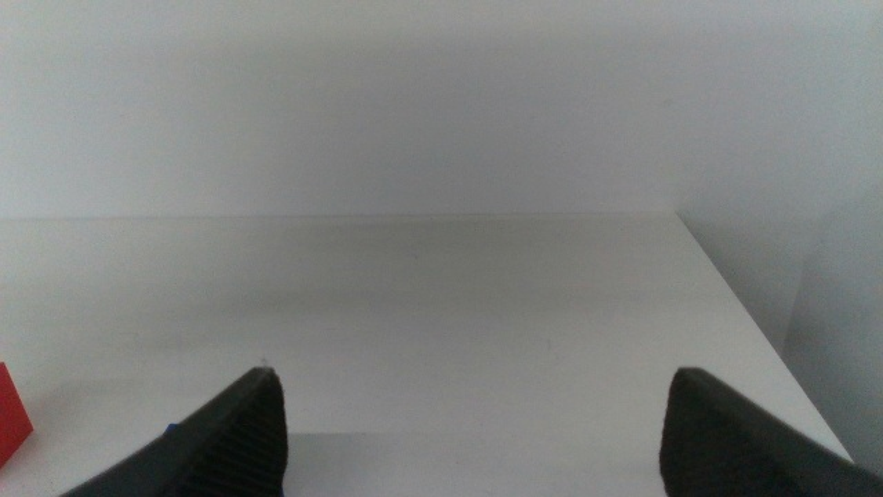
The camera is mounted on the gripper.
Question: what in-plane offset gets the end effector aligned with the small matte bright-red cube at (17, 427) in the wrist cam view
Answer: left: 0.26 m, down: 0.16 m

